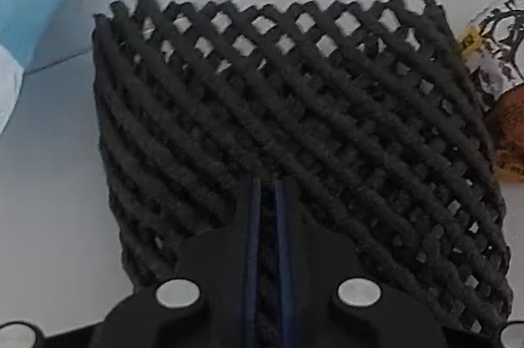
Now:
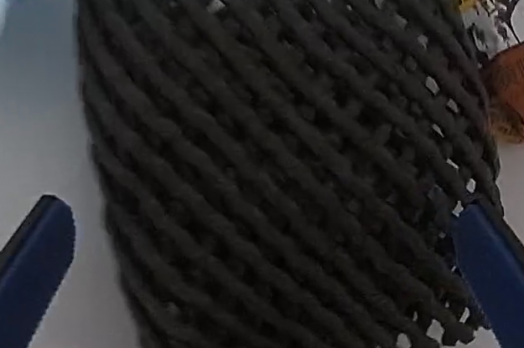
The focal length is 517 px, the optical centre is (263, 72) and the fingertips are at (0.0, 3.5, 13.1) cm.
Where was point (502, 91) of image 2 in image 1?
[510, 131]
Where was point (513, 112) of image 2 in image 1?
[523, 152]
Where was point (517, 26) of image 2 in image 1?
[522, 65]
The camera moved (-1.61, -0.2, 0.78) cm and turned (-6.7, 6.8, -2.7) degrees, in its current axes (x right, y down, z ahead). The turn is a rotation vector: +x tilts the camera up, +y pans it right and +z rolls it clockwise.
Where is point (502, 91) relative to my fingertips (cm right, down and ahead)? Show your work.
Same point in image 1: (510, 131)
Lens distortion: large, but it mostly cancels out here
Without the rotation = (510, 131) rotated by (6.7, -6.8, 2.7) degrees = (435, 78)
Parallax in x = 435 - 502 = -67 px
Pixels from centre = 435 - 263 = 172 px
Depth = (focal length * move right - pixels from centre * move ahead) / parallax = (517 * (-1.61) - 172 * 0.78) / (-67) = (-832.37 - 134.16) / (-67) = -966.53 / (-67) = 14.4 cm
Right of the camera ≈ 7.2 cm
Down from the camera ≈ 0.6 cm
From the fingertips = (right, down, depth) - fingertips = (7.2, 0.6, 14.4) - (0.0, 3.5, 13.1) = (7.2, -2.9, 1.3) cm
Between the fingers? no
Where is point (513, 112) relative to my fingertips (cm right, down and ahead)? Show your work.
Same point in image 1: (523, 152)
Lens distortion: large, but it mostly cancels out here
Without the rotation = (523, 152) rotated by (6.7, -6.8, 2.7) degrees = (445, 98)
Parallax in x = 445 - 513 = -68 px
Pixels from centre = 445 - 263 = 182 px
Depth = (focal length * move right - pixels from centre * move ahead) / parallax = (517 * (-1.61) - 182 * 0.78) / (-68) = (-832.37 - 141.96) / (-68) = -974.33 / (-68) = 14.3 cm
Right of the camera ≈ 7.6 cm
Down from the camera ≈ 1.2 cm
From the fingertips = (right, down, depth) - fingertips = (7.6, 1.2, 14.3) - (0.0, 3.5, 13.1) = (7.6, -2.3, 1.2) cm
Between the fingers? no
